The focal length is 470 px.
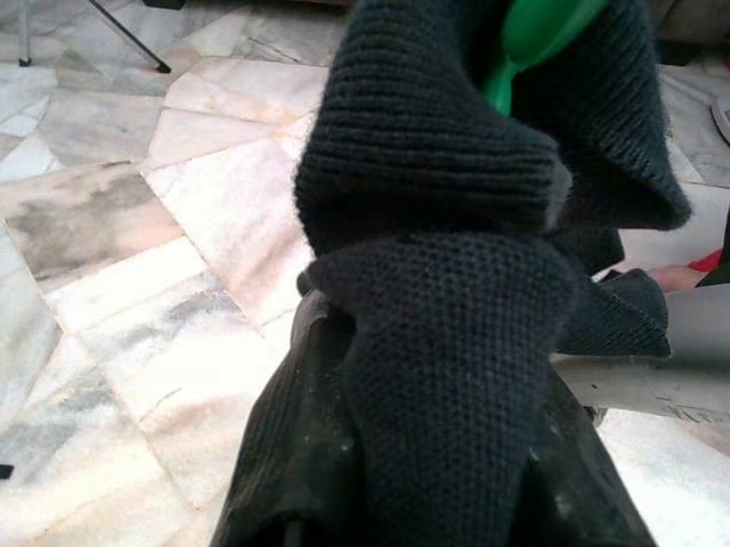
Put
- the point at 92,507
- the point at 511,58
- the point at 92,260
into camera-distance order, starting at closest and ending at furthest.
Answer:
the point at 511,58 < the point at 92,507 < the point at 92,260

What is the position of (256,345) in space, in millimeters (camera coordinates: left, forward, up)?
(228, 925, -146)

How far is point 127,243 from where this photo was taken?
1.04 meters

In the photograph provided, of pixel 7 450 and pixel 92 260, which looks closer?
pixel 7 450

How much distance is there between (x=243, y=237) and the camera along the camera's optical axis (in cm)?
105.4

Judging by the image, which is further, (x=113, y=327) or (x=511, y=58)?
(x=113, y=327)

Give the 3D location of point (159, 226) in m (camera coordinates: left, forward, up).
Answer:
(0.485, 1.062, 0.107)

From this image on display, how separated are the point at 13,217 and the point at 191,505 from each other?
79.7 centimetres

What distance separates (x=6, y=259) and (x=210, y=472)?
67.8 centimetres

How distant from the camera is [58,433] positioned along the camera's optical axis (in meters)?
0.83

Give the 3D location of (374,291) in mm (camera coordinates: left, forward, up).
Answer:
(-1, 58, -2)

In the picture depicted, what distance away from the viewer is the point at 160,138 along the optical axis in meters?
1.20

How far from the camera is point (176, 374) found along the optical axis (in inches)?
34.99

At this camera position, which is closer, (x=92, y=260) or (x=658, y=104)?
(x=658, y=104)

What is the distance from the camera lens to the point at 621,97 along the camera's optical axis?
0.06 meters

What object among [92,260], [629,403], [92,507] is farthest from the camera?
[92,260]

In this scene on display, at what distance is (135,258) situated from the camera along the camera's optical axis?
40.08 inches

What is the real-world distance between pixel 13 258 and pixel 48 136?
37.8cm

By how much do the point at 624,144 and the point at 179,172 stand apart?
121.6 cm

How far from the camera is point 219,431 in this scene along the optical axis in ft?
2.76

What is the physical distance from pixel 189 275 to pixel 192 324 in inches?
4.67

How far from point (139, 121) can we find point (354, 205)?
1.38m

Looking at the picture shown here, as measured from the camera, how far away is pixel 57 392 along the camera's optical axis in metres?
0.87
